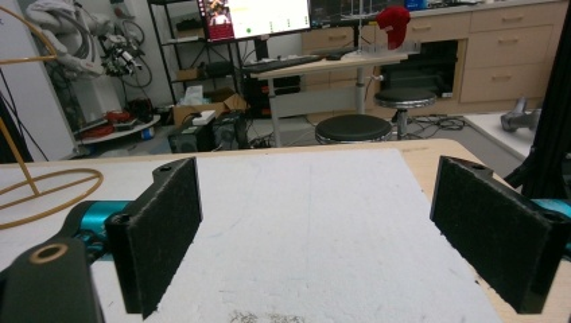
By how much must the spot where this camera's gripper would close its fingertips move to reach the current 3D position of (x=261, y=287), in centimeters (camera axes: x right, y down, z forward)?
(-2.7, 8.7, 10.8)

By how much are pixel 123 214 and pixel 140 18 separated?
369.2 cm

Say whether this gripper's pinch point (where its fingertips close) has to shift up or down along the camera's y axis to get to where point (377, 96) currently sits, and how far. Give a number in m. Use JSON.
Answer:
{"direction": "up", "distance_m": 0.363}

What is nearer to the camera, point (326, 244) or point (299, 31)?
point (326, 244)

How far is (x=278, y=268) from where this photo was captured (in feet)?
0.778

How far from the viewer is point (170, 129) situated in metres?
2.931

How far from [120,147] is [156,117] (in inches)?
19.30

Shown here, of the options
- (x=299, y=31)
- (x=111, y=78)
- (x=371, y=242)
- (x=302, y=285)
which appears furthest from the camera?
(x=111, y=78)

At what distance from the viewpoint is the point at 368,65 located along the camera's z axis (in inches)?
57.35

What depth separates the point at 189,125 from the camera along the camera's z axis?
171.7 centimetres

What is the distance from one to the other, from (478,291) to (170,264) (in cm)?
21.0

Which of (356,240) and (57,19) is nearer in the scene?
(356,240)

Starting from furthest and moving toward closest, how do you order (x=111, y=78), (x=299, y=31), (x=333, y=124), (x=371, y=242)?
(x=111, y=78) > (x=299, y=31) > (x=333, y=124) > (x=371, y=242)

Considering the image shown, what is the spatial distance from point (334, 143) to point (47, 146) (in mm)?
1876

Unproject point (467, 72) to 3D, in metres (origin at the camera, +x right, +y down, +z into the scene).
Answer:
(1.481, -0.730, 2.351)

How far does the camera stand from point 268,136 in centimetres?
229.7

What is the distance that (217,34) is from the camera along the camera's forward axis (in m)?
1.677

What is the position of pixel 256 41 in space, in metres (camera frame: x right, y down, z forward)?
(-0.172, -0.727, 1.753)

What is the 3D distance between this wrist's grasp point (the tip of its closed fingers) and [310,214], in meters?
0.194

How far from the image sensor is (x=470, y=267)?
216 mm

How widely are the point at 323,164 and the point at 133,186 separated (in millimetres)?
265

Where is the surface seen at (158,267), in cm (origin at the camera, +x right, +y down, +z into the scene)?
(-3.2, 2.6, 7.3)

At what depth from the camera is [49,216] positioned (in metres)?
0.351

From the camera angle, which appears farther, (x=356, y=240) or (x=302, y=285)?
(x=356, y=240)

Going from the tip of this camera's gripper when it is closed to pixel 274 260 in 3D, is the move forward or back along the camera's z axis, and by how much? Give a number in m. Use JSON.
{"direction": "forward", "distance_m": 0.134}

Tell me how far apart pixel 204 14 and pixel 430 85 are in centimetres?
190.0

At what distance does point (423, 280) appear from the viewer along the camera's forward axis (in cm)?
21.0
